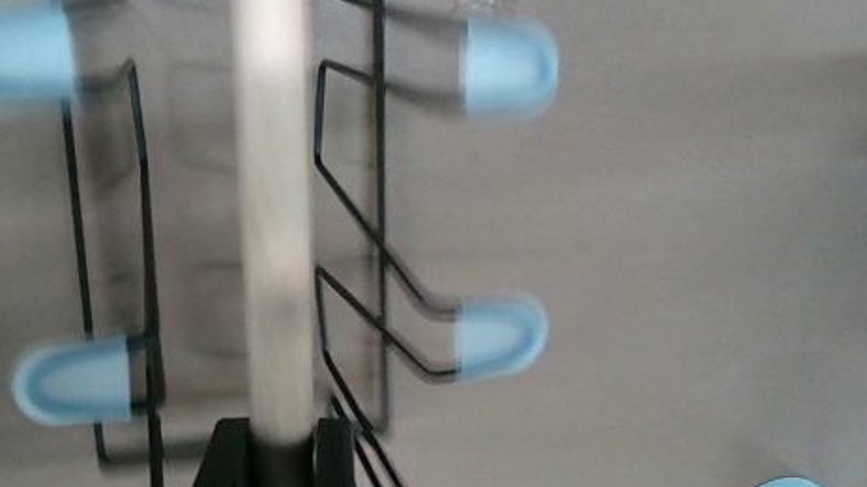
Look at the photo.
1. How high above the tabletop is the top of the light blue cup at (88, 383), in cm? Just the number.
16.1
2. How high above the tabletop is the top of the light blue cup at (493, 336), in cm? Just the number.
15.7
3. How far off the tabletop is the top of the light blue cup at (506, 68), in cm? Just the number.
15.7
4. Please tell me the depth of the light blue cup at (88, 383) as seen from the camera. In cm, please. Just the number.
16.3
